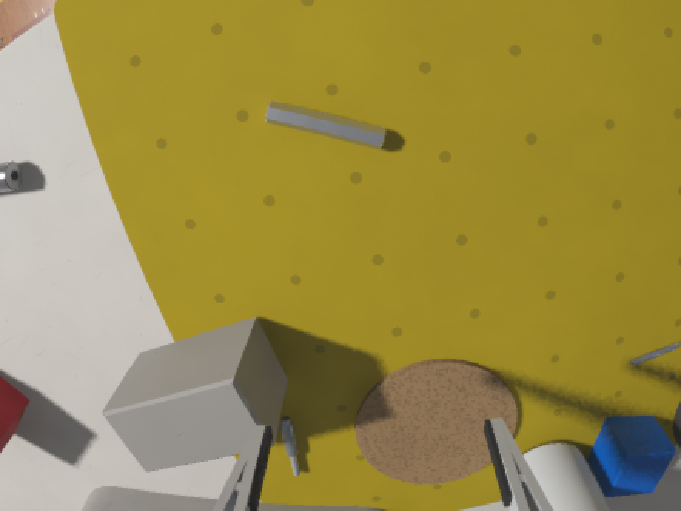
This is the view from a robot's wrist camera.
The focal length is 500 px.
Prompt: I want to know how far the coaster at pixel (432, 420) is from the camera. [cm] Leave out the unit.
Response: 25.0

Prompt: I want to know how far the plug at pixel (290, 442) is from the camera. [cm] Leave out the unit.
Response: 25.5

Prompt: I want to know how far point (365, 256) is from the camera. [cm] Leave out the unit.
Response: 22.1

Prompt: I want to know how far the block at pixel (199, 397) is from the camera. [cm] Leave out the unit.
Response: 19.0

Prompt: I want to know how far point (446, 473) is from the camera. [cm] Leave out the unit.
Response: 26.5

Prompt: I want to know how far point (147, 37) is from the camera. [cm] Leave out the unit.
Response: 18.7

